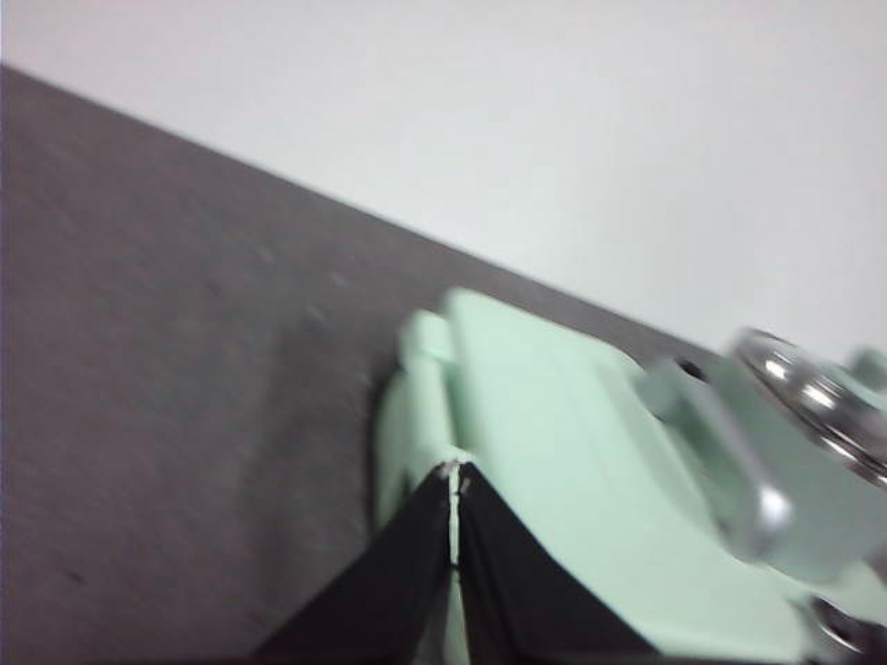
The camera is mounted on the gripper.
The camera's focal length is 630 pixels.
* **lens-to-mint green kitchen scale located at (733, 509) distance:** 32.1 cm
